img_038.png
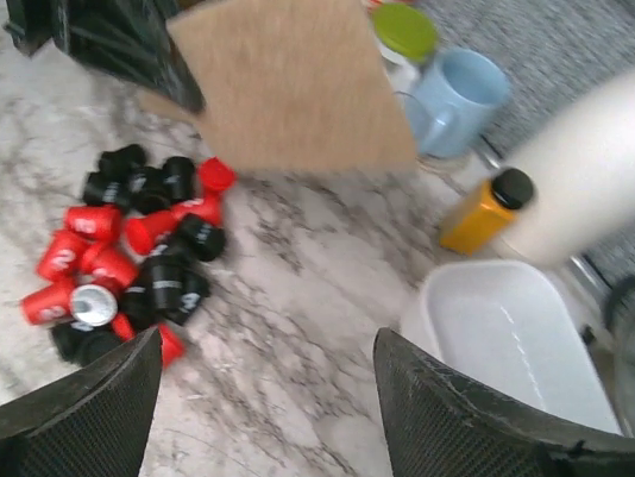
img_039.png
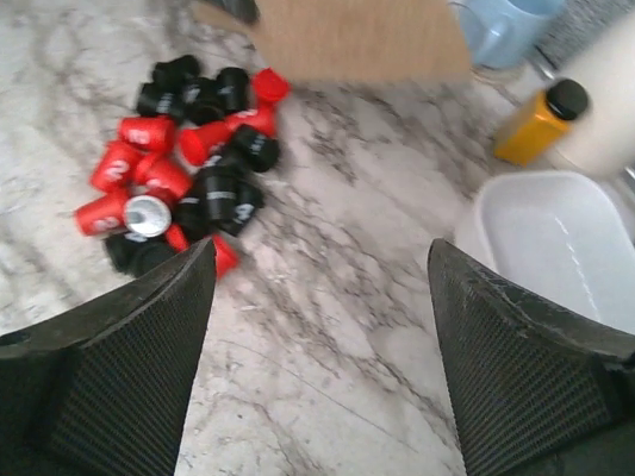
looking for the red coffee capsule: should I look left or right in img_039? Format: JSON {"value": "left"}
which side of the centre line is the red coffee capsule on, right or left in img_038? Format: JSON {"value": "left"}
